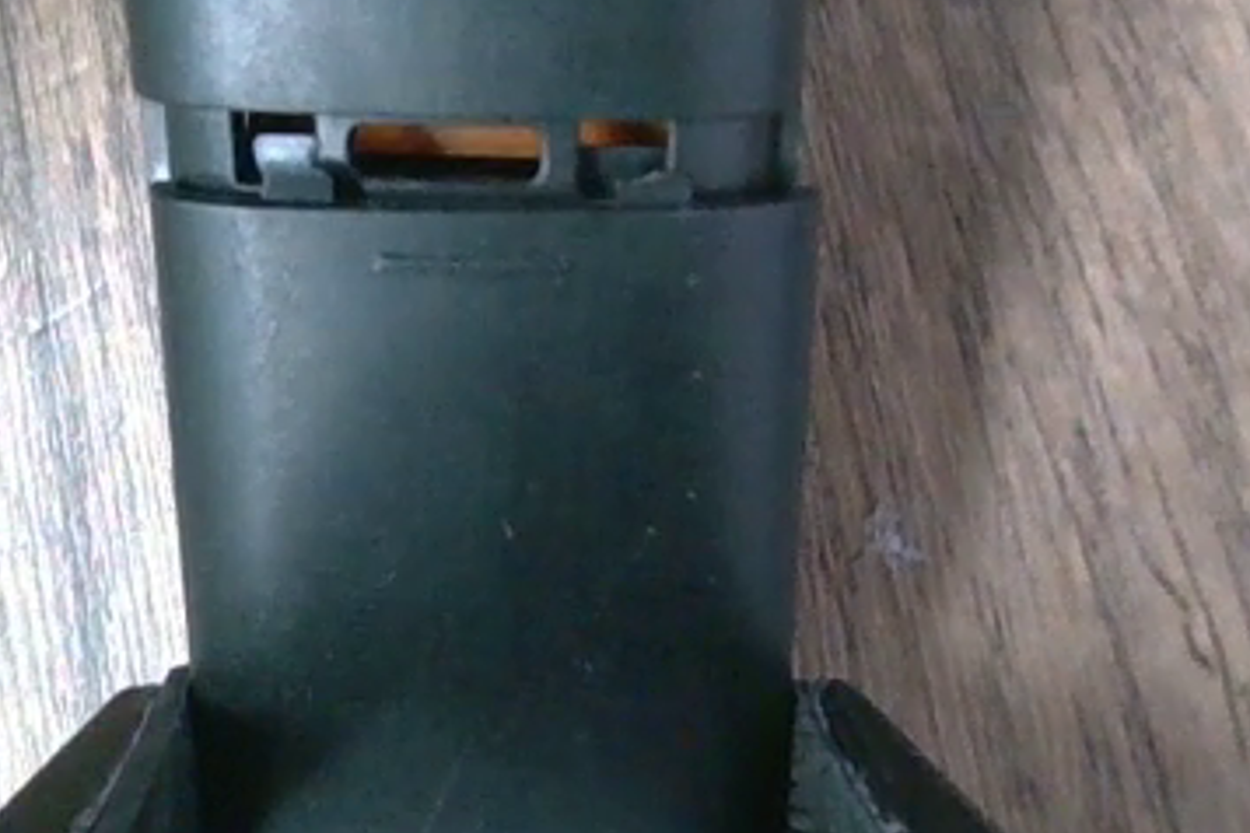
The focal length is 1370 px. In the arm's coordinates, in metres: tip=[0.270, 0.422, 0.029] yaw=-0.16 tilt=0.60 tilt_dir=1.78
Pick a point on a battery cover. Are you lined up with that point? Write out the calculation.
Battery cover: at (467, 589)
Spot straight below the gripper: (551, 765)
Gap right in the picture ~ -0.001 m
Gap up in the picture ~ 0.014 m
Picture right, in the arm's axes = (cos(yaw), sin(yaw)) = (cos(-0.16), sin(-0.16)) = (0.987, -0.159)
Picture up, in the arm's axes = (-sin(yaw), cos(yaw)) = (0.159, 0.987)
Move = gap right * picture right + gap up * picture up = -0.001 * (0.987, -0.159) + 0.014 * (0.159, 0.987) = (0.001, 0.014) m
Target = tip + move = (0.270, 0.422) + (0.001, 0.014) = (0.271, 0.436) m
Length of the move = sqrt(0.001**2 + 0.014**2) = 0.014 m
Lined up (within 0.02 m)? 0.014 < 0.02, so yes
